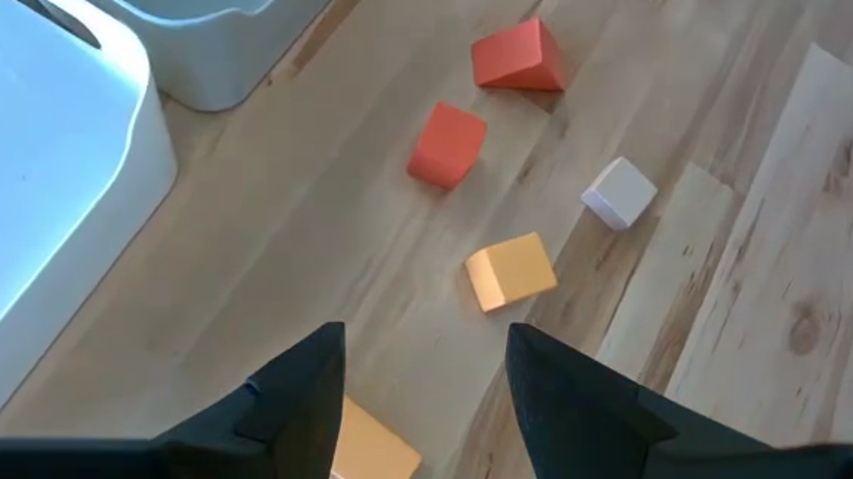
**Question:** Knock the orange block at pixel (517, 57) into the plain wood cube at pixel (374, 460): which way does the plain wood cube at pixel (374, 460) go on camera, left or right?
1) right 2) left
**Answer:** 2)

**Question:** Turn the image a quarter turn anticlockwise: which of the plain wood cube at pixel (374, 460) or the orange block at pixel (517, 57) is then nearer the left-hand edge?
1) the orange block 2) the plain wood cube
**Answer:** 1)

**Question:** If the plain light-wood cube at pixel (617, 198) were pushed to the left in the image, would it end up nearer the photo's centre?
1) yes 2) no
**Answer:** 1)

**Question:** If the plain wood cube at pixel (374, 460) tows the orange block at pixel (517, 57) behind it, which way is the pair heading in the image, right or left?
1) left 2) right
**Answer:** 1)

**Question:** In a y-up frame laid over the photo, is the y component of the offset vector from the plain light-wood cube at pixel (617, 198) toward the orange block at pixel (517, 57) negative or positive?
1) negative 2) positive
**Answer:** 2)

